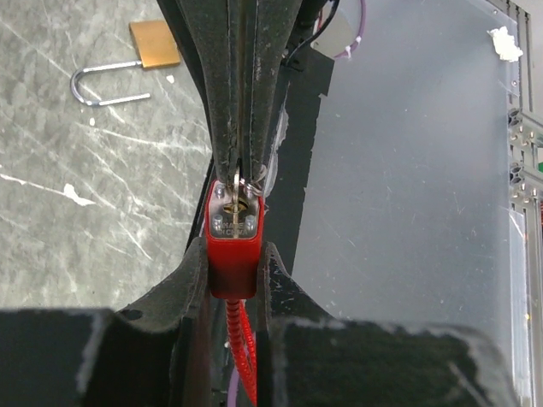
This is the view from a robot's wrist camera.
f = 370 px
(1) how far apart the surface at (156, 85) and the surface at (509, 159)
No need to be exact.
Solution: Around 0.62 meters.
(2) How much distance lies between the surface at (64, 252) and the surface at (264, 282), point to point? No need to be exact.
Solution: Straight line: 0.32 meters.
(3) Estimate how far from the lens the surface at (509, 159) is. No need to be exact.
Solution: That's 0.68 meters.
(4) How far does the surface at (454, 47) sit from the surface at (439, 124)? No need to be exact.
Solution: That's roughly 0.18 meters.
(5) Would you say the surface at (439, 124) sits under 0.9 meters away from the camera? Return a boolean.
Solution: true
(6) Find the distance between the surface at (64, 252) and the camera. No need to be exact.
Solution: The camera is 0.35 meters from the surface at (64, 252).
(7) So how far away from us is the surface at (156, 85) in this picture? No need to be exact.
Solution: That's 0.43 meters.
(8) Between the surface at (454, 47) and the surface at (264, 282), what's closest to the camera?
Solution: Looks like the surface at (264, 282).
